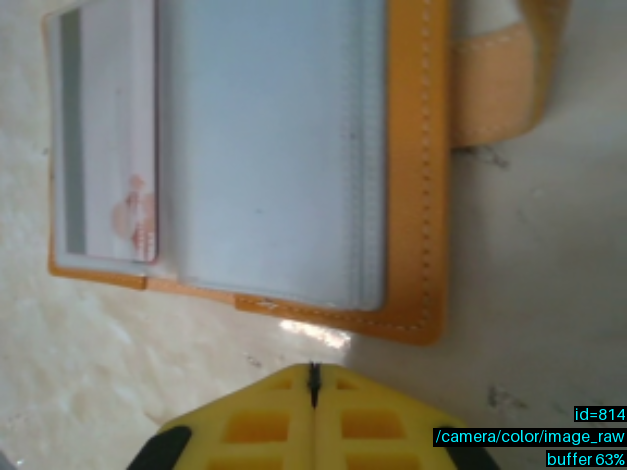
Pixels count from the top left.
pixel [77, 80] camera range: 14.9 centimetres.
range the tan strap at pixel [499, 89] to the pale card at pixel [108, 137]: 12.8 centimetres.
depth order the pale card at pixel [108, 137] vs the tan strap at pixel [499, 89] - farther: The pale card.
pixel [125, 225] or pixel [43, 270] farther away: Pixel [43, 270].
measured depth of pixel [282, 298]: 10.0 centimetres.
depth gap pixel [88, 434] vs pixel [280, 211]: 7.2 centimetres.
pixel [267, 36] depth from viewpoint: 9.7 centimetres.
